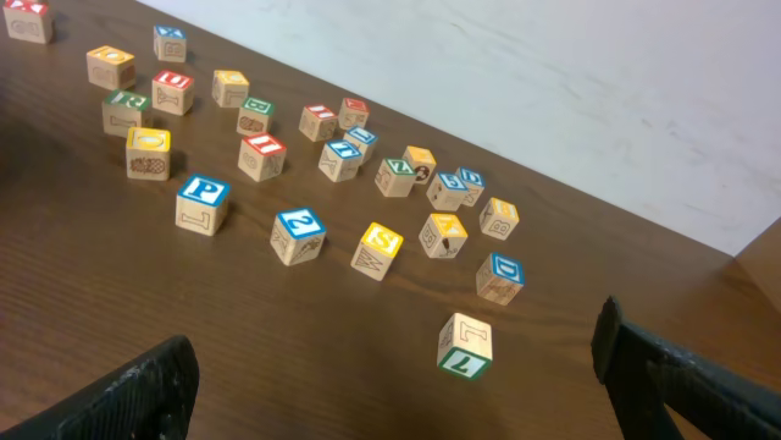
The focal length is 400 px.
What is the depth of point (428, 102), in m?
0.591
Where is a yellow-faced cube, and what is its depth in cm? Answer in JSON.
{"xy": [381, 242], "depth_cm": 31.9}
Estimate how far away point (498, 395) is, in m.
0.287
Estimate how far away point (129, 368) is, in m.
0.076
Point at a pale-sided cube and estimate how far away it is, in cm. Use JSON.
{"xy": [299, 230], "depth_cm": 29.7}
